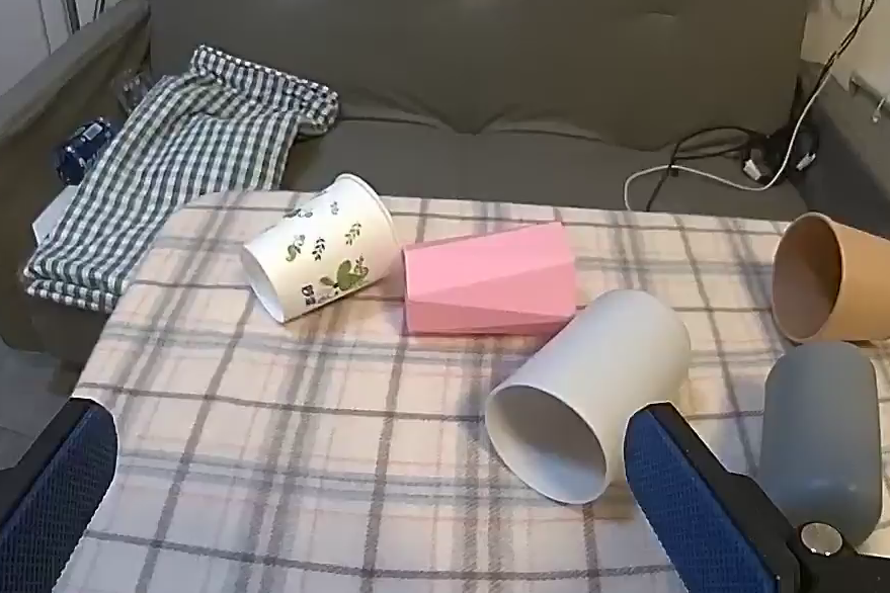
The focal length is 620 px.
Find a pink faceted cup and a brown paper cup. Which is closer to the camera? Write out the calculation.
Pink faceted cup: at (488, 279), depth ≈ 33.7 cm
Brown paper cup: at (842, 279), depth ≈ 30.0 cm
Compare the depths: 30.0 < 33.7
Closer to the camera: brown paper cup
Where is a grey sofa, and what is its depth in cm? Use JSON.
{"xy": [471, 24], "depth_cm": 94.4}
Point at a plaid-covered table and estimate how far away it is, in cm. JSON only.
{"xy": [290, 508], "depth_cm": 27.5}
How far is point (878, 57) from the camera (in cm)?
92.9
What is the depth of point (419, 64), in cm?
98.6
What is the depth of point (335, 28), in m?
0.984
